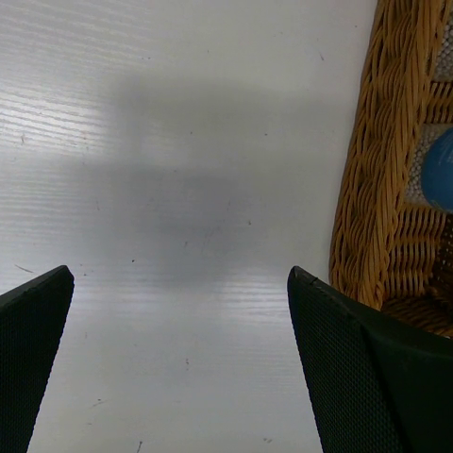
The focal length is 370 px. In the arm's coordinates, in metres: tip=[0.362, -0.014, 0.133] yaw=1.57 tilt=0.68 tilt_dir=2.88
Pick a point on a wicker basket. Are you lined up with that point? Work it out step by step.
Wicker basket: pixel (417, 263)
Going straight down, the gripper lands at: (151, 214)
Error right in the picture ≈ 0.225 m
Error up in the picture ≈ -0.049 m
Picture right, in the arm's axes = (cos(yaw), sin(yaw)) = (cos(1.57), sin(1.57)) = (0.001, 1.000)
Picture up, in the arm's axes = (-sin(yaw), cos(yaw)) = (-1.000, 0.001)
Move = error right × picture right + error up × picture up = 0.225 × (0.001, 1.000) + (-0.049) × (-1.000, 0.001) = (0.049, 0.225) m
Goal = tip + move = (0.362, -0.014) + (0.049, 0.225) = (0.411, 0.211) m
Distance to move = √(0.049² + 0.225²) = 0.230 m
Lined up (within 0.02 m)? 0.230 ≥ 0.02, so no
